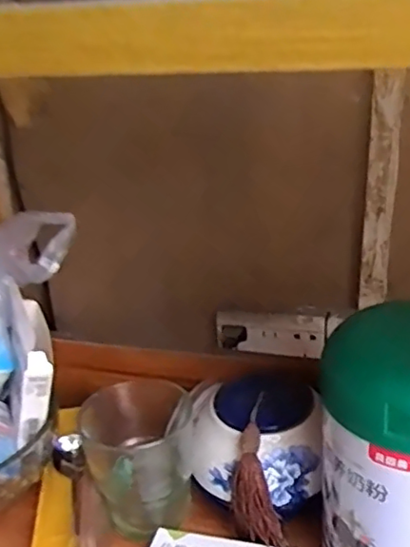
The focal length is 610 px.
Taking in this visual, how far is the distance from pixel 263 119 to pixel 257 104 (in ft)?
0.05

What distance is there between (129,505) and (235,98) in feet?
1.32

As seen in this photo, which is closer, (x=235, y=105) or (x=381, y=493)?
(x=381, y=493)

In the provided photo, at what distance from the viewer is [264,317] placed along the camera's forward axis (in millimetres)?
650

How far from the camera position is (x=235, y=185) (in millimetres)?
655

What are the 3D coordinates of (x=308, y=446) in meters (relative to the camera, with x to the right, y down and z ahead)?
(0.078, 0.131, 0.450)

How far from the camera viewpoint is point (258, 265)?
25.68 inches

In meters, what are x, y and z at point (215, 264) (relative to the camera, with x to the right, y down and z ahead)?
(0.012, -0.009, 0.668)

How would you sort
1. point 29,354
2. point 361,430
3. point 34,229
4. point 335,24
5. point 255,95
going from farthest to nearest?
1. point 255,95
2. point 34,229
3. point 29,354
4. point 361,430
5. point 335,24

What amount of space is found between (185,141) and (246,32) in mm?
457

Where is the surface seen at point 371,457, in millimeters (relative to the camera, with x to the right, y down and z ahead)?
(95, 105, 338)

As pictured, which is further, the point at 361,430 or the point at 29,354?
the point at 29,354

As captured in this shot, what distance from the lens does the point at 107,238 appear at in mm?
712

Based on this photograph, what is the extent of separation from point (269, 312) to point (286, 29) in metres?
0.46

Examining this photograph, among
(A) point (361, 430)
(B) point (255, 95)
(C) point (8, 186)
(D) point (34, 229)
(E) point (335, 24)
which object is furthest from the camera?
(C) point (8, 186)

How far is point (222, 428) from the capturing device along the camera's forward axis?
467 millimetres

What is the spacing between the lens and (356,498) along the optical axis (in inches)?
14.21

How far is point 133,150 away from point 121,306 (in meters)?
0.18

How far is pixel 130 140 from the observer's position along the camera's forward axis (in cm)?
66.9

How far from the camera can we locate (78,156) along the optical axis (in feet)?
2.23

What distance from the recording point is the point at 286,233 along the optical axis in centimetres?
63.6

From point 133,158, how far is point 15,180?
130 millimetres

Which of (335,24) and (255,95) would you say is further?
(255,95)
